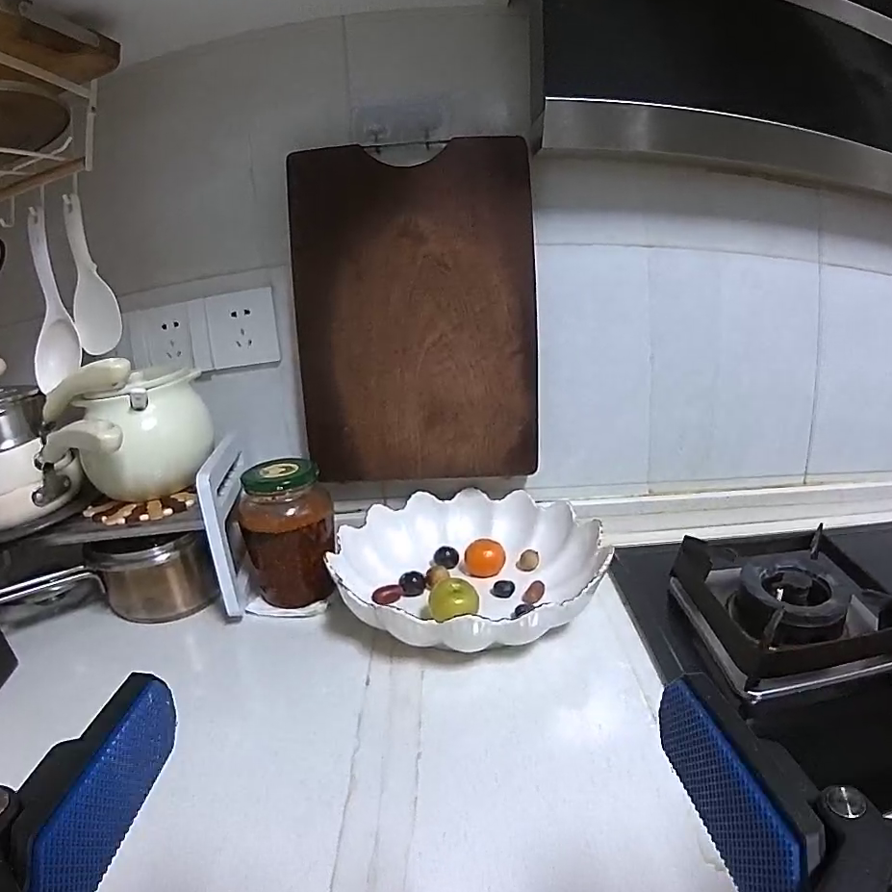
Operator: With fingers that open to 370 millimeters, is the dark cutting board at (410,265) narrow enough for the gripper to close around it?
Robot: yes
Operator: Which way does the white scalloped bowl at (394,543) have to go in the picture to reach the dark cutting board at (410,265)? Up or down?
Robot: up
